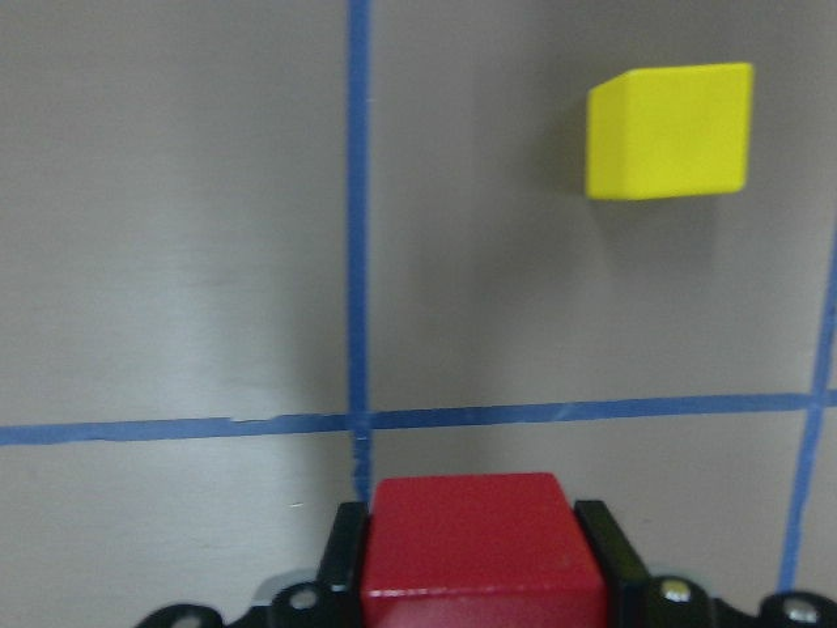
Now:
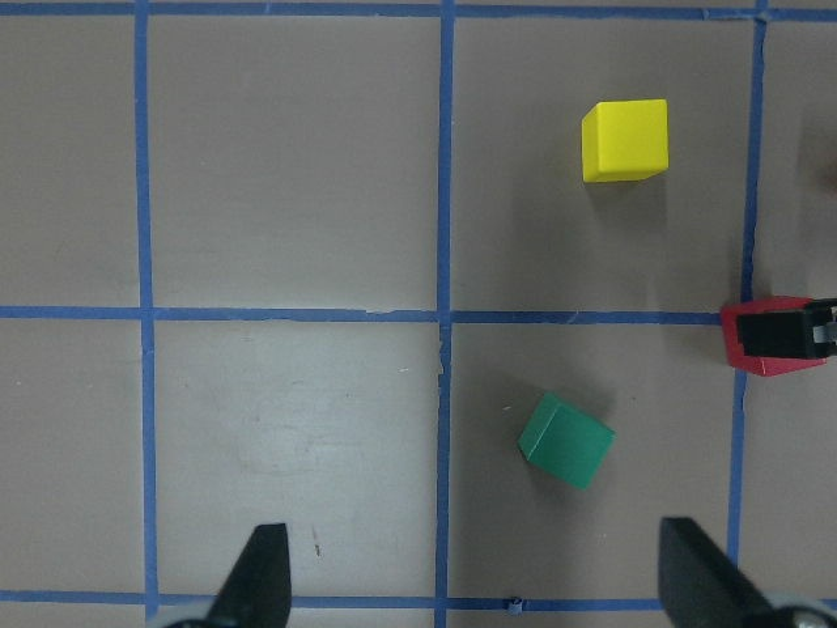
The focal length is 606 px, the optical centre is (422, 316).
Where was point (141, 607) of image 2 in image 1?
out of view
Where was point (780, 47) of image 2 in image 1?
out of view
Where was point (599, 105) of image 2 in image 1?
[631, 74]
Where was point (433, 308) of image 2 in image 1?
[342, 409]
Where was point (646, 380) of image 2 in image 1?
[669, 496]
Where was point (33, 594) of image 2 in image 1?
out of view
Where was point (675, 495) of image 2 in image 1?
out of view
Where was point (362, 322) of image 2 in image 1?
[222, 436]
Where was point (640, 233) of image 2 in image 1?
[671, 278]
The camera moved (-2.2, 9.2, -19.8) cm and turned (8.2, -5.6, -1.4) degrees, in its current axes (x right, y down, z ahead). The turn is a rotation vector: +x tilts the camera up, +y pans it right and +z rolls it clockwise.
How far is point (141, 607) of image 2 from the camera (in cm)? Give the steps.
Match in image 1: out of view, so can't triangulate
Depth ≈ 50.5 cm
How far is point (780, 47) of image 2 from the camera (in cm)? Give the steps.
Match in image 1: out of view, so can't triangulate
Depth ≈ 47.1 cm
